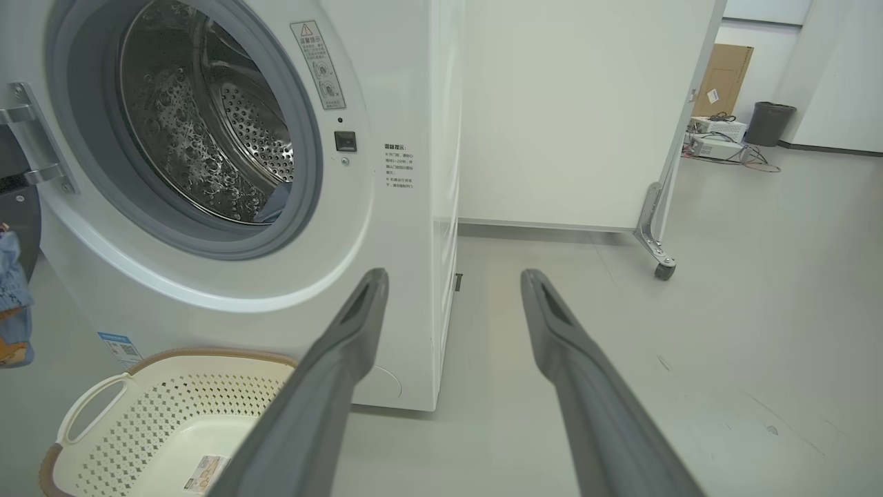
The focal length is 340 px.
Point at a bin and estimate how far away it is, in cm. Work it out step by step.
Pixel: (770, 118)
Edge pixels: (751, 119), (783, 129)
Apparent size = √((783 − 751)² + (129 − 119)²) = 34 px
True size ≈ 30.9 cm
Depth = focal length × true size ÷ apparent size = 340 × 30.9 ÷ 34 = 309.0 cm
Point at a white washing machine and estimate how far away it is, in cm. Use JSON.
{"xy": [246, 119], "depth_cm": 57.6}
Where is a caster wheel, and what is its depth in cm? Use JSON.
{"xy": [663, 271], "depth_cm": 95.5}
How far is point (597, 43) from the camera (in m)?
0.819
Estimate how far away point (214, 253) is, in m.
0.444
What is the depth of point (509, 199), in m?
1.064
